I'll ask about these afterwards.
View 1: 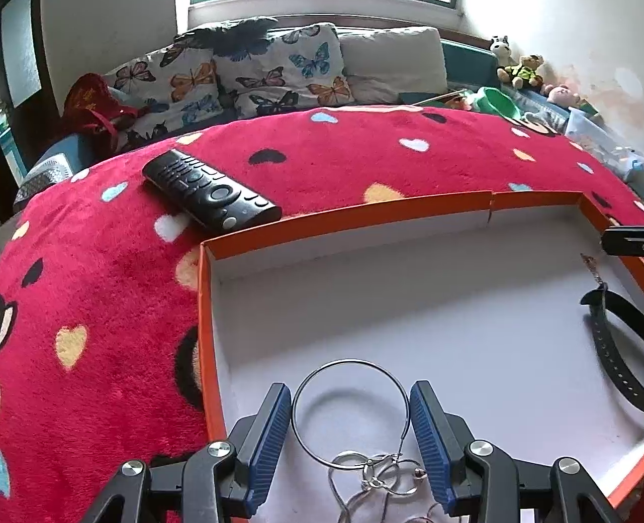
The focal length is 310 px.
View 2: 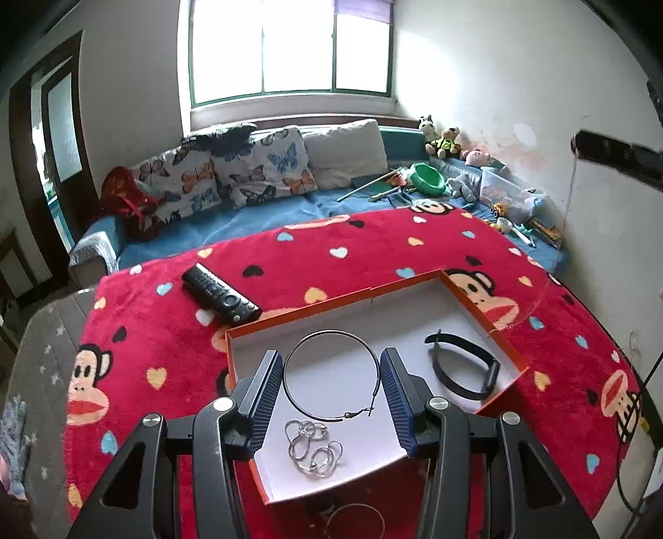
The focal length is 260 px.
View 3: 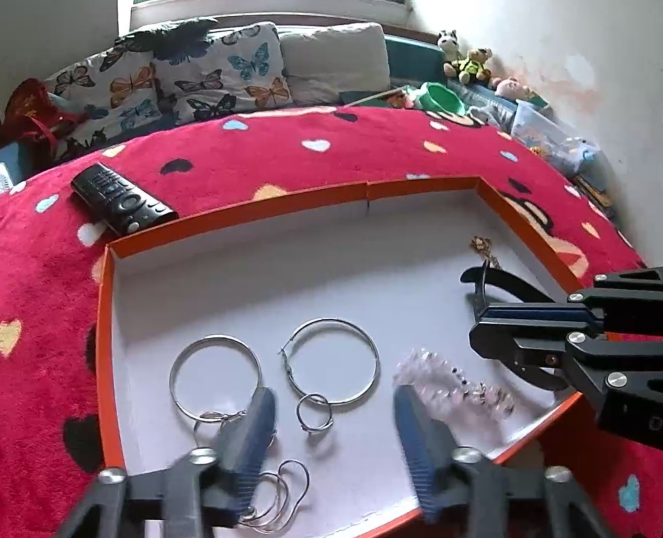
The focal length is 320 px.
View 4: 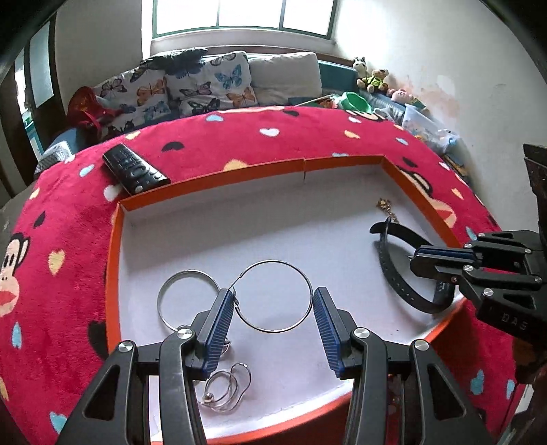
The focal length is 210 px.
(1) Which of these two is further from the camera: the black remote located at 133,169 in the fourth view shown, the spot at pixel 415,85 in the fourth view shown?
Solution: spot at pixel 415,85 in the fourth view shown
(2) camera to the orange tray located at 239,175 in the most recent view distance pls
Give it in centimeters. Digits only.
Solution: 18.4
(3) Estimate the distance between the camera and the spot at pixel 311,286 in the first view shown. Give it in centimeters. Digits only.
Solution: 16.4
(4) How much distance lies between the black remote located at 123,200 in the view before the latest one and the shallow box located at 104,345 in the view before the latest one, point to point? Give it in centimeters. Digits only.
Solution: 13.8
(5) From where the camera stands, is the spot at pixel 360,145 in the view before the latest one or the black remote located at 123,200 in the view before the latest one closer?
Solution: black remote located at 123,200 in the view before the latest one
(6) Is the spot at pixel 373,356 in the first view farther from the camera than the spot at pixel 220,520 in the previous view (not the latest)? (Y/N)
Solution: Y
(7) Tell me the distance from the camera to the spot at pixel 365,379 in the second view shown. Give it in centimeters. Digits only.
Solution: 25.5
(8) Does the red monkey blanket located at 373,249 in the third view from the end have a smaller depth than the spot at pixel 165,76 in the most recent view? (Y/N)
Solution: Y
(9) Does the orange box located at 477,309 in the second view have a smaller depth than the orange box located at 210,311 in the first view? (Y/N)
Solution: N
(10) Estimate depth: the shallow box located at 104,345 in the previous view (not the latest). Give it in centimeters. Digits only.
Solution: 12.9
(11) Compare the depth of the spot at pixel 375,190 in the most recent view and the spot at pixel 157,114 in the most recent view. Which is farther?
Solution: spot at pixel 157,114 in the most recent view
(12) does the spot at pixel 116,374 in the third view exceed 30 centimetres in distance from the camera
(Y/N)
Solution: N
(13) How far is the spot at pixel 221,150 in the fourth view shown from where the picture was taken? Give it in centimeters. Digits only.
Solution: 25.0
